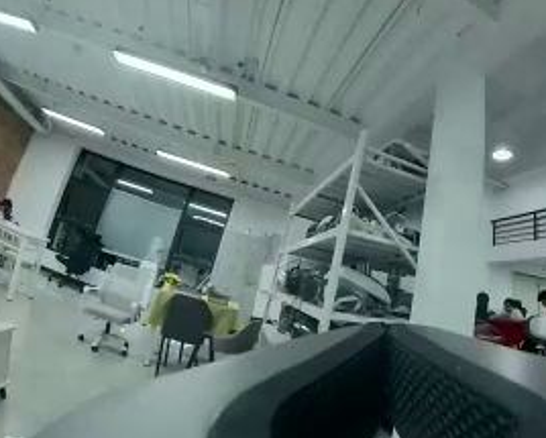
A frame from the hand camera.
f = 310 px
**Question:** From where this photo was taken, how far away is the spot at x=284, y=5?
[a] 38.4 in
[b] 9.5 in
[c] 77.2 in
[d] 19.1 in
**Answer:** [c]

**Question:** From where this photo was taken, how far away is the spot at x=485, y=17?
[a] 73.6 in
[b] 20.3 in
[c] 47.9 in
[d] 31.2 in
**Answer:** [c]

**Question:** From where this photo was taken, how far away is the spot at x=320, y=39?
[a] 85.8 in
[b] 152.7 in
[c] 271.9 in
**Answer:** [a]

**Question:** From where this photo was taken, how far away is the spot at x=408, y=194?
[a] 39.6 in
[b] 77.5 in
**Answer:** [b]

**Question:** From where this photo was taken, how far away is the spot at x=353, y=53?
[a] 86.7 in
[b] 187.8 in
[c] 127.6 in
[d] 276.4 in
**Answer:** [a]

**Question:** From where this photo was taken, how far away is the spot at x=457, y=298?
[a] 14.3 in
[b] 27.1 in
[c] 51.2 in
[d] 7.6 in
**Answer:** [c]

